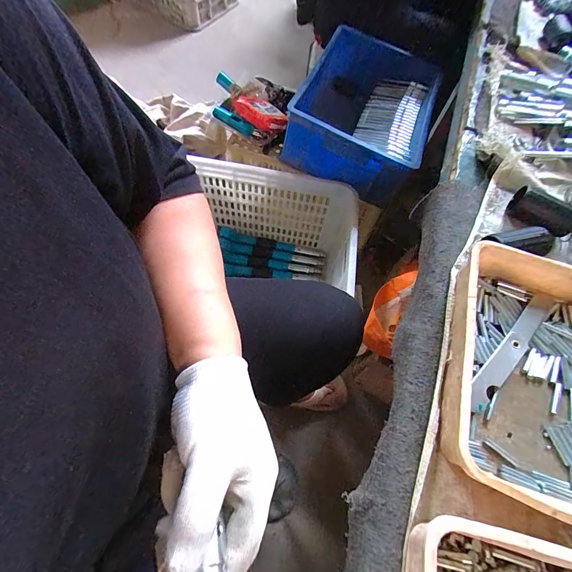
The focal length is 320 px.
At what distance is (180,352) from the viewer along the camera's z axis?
0.24m

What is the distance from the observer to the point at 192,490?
0.577 ft

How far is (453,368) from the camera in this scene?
26.7 centimetres

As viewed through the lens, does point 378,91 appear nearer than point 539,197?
No

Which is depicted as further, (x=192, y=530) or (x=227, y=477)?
(x=227, y=477)

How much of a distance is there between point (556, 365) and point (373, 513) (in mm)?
209

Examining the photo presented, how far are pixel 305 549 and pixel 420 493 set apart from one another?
623 millimetres

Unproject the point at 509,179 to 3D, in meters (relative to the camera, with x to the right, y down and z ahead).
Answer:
(0.264, -0.127, 0.379)

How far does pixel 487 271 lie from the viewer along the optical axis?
1.048 ft

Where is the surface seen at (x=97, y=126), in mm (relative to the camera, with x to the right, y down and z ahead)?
(-116, -98, 195)

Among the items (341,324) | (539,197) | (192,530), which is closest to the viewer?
(192,530)

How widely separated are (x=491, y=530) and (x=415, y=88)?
3.210ft

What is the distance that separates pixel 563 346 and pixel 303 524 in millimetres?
670

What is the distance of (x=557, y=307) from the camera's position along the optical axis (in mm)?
313

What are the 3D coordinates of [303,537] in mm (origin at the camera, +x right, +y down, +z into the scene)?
(37, 551, 705)

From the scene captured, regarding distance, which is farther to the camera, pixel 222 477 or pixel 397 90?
pixel 397 90

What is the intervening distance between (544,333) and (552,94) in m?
0.37

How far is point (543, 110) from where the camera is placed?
1.470ft

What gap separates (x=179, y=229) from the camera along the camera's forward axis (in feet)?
0.91

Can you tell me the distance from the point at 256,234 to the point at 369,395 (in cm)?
56.7

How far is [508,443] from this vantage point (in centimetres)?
26.0

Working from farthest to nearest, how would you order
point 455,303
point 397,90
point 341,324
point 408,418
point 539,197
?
1. point 397,90
2. point 341,324
3. point 539,197
4. point 455,303
5. point 408,418

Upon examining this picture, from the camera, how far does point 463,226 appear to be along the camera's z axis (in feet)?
1.19
